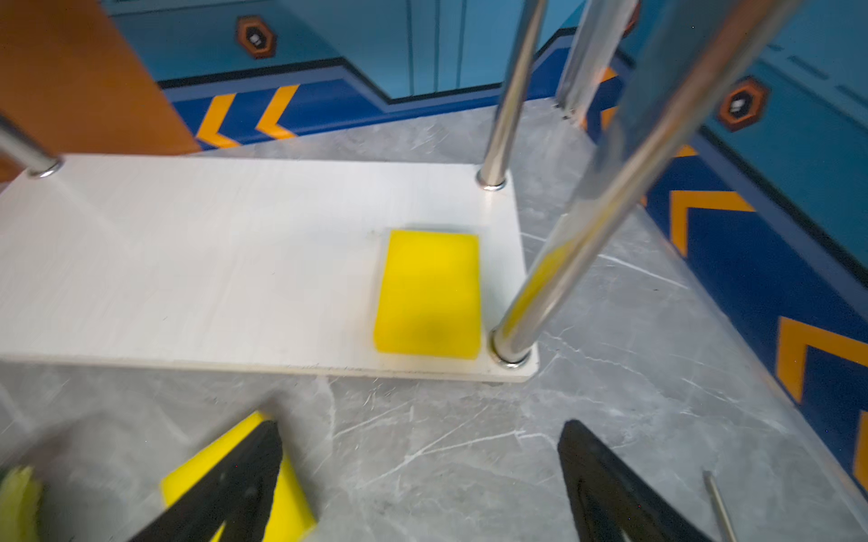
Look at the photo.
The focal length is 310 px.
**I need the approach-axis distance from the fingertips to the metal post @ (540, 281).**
6.2 cm

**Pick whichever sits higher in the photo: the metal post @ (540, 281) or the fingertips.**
the metal post @ (540, 281)

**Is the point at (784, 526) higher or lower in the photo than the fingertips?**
lower

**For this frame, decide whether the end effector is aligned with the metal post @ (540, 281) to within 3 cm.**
no

